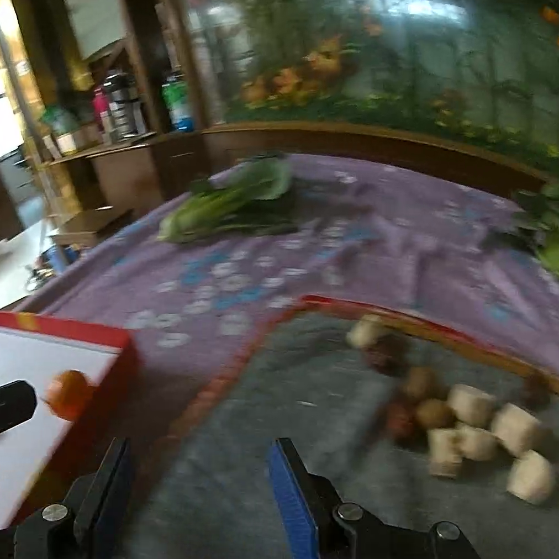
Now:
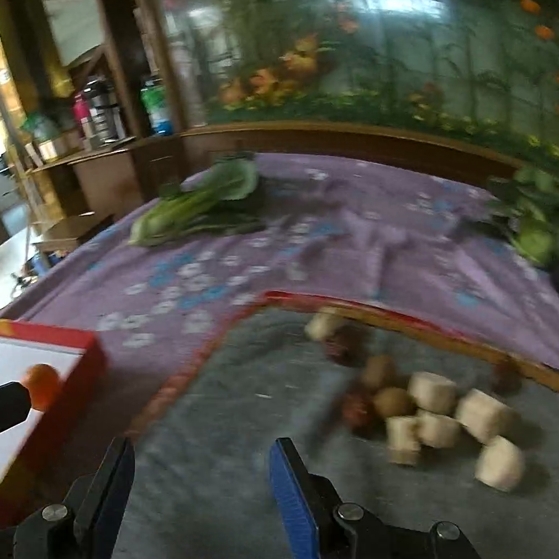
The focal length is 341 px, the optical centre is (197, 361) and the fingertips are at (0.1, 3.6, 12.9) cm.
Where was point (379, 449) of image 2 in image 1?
[421, 461]
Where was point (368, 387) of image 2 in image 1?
[410, 398]
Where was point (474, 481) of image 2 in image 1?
[507, 494]
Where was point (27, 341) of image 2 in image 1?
[53, 337]
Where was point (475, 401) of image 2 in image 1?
[511, 415]
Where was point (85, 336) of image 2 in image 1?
[118, 334]
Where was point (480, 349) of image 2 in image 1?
[510, 362]
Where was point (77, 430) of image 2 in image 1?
[110, 432]
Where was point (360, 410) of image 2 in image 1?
[404, 421]
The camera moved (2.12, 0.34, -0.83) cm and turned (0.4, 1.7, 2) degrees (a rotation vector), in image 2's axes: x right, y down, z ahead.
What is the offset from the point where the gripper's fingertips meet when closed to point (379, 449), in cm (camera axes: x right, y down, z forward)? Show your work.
Same point in image 1: (421, 461)
Lens distortion: too large to triangulate
Estimated depth ~ 17.5 cm
Right of the camera ~ 10.7 cm
Down from the camera ~ 5.2 cm
Offset = (right, down, depth) - fingertips = (10.7, 5.2, 17.5) - (0.1, 3.6, 12.9) = (10.6, 1.6, 4.6) cm
Between the fingers? no
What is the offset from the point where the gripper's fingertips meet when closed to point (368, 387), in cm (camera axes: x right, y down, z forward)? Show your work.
Same point in image 1: (410, 398)
Lens distortion: too large to triangulate
Estimated depth ~ 19.3 cm
Right of the camera ~ 10.7 cm
Down from the camera ~ 1.6 cm
Offset = (right, down, depth) - fingertips = (10.7, 1.6, 19.3) - (0.1, 3.6, 12.9) = (10.6, -2.0, 6.4) cm
Between the fingers? no
